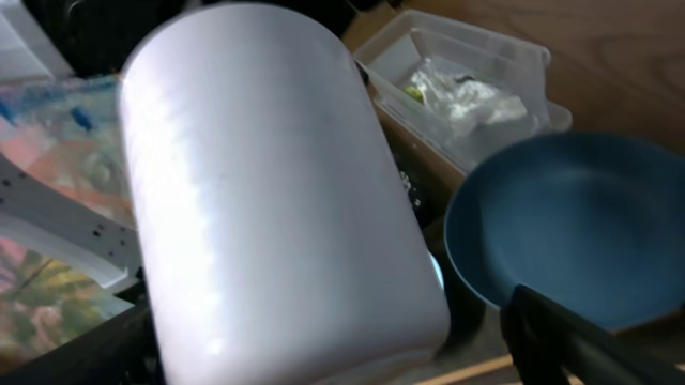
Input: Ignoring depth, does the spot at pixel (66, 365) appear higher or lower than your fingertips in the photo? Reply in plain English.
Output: The spot at pixel (66, 365) is lower in the photo.
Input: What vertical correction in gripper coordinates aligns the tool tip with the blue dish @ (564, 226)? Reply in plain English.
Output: The up/down offset of the blue dish @ (564, 226) from the tool axis, in the gripper frame, is 4.0 inches down.
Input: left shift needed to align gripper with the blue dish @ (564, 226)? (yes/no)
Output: No
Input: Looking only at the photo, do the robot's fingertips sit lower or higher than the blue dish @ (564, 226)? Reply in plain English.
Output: In the photo, the robot's fingertips appear lower than the blue dish @ (564, 226).
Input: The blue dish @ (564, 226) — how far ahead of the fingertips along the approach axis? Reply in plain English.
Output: The axial distance from the jaws to the blue dish @ (564, 226) is 8.9 inches.
